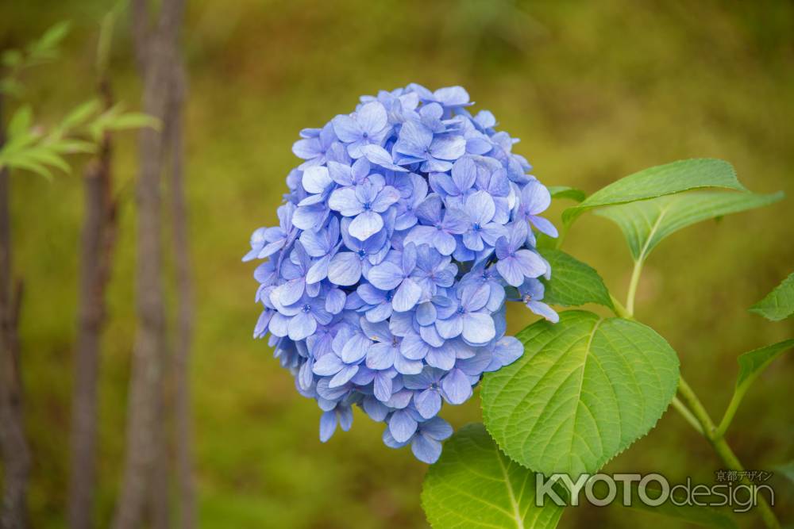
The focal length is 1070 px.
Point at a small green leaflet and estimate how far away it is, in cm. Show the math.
Location: (579, 392)
Endpoints: (491, 433), (671, 349)
Apparent span = sqrt((671 - 491)**2 + (433 - 349)**2) = 199 px
Physical span ~ 9.6 cm
Distance from the camera = focal length * physical span / apparent span = 1070 * 9.6 / 199 = 51.6 cm
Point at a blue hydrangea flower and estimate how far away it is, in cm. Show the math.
Location: (402, 262)
Endpoints: (344, 430), (440, 90)
Apparent span = sqrt((440 - 344)**2 + (430 - 90)**2) = 353 px
Physical span ~ 16.8 cm
Distance from the camera = focal length * physical span / apparent span = 1070 * 16.8 / 353 = 50.9 cm
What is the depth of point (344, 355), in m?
0.494
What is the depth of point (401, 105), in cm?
53.6
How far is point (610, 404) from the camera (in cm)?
51.2
